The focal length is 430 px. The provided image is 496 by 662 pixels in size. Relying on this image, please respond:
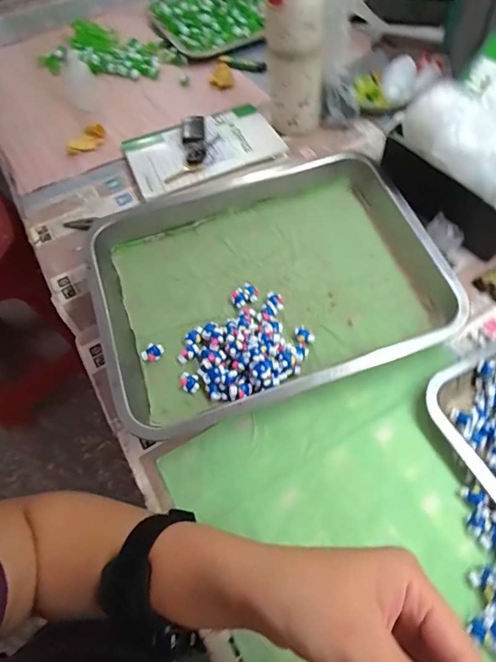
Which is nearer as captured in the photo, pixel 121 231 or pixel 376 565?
pixel 376 565

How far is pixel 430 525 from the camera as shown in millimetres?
357

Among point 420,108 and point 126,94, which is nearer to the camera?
point 420,108

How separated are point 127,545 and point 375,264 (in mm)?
365

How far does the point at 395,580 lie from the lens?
0.215 meters

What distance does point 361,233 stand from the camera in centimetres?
50.2

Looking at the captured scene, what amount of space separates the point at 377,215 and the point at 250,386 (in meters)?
0.259

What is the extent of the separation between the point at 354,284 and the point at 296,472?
0.212 meters

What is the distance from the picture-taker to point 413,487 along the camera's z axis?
0.372 m

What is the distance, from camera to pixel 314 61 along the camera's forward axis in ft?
1.671

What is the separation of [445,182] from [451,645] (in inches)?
17.24

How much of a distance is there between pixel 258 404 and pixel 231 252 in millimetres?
199

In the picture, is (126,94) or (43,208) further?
(126,94)

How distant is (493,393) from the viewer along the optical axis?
0.388 meters

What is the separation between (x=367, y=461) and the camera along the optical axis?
38.7 centimetres

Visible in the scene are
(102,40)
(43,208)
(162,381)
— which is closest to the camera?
(162,381)

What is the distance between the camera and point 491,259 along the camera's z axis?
0.480 m

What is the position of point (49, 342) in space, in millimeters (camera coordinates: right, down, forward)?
(-720, 40, 1608)

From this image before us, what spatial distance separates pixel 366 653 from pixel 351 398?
0.234m

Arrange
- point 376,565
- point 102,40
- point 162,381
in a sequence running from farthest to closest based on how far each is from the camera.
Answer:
1. point 102,40
2. point 162,381
3. point 376,565

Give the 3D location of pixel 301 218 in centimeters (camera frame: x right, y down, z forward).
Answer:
(6.5, -13.8, 52.0)

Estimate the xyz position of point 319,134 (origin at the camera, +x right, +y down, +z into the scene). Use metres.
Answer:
(0.104, -0.283, 0.605)

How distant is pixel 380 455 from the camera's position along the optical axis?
38.8 centimetres
